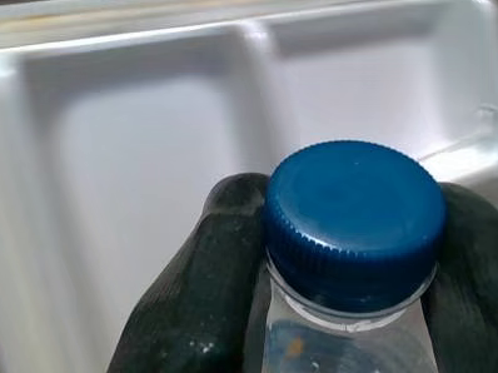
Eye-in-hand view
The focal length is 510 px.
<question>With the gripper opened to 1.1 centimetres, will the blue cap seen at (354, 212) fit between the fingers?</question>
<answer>No.</answer>
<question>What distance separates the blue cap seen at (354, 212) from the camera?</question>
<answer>7.5 centimetres.</answer>
